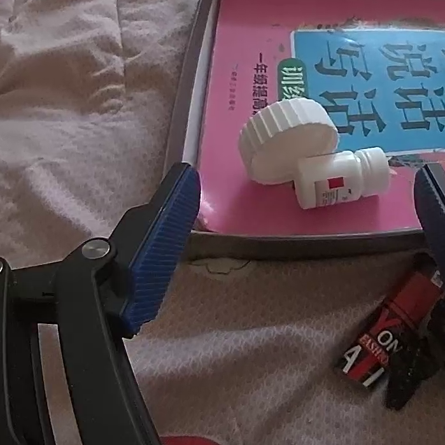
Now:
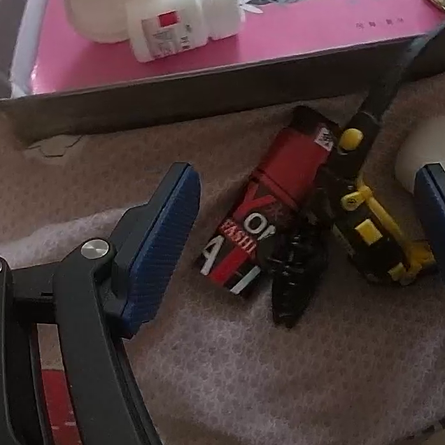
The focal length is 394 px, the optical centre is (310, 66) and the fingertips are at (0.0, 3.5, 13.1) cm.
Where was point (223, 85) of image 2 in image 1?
[372, 241]
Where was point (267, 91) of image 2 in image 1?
[397, 242]
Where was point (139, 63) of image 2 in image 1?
[302, 209]
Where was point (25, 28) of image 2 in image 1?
[187, 153]
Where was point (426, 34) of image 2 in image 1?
out of view
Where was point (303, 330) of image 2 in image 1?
[405, 412]
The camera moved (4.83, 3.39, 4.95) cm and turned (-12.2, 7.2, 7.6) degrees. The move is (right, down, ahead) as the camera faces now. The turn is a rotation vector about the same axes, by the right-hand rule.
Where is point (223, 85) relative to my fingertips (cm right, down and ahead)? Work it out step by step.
Match in image 1: (372, 241)
Lens distortion: too large to triangulate
Depth ~ 13.5 cm
Right of the camera = (x - centre x) * depth / focal length = (223 - 310) * 13.5 / 394 = -3.0 cm
Down from the camera = (y - centre y) * depth / focal length = (85 - 66) * 13.5 / 394 = 0.7 cm
From the fingertips = (right, down, depth) - fingertips = (-3.0, 0.7, 13.5) - (0.0, 3.5, 13.1) = (-3.0, -2.8, 0.4) cm
Between the fingers? no
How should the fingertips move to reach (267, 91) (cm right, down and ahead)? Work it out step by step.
Match in image 1: (397, 242)
Lens distortion: too large to triangulate
Depth ~ 14.6 cm
Right of the camera = (x - centre x) * depth / focal length = (267 - 310) * 14.6 / 394 = -1.6 cm
Down from the camera = (y - centre y) * depth / focal length = (91 - 66) * 14.6 / 394 = 0.9 cm
From the fingertips = (right, down, depth) - fingertips = (-1.6, 0.9, 14.6) - (0.0, 3.5, 13.1) = (-1.6, -2.6, 1.5) cm
Between the fingers? no
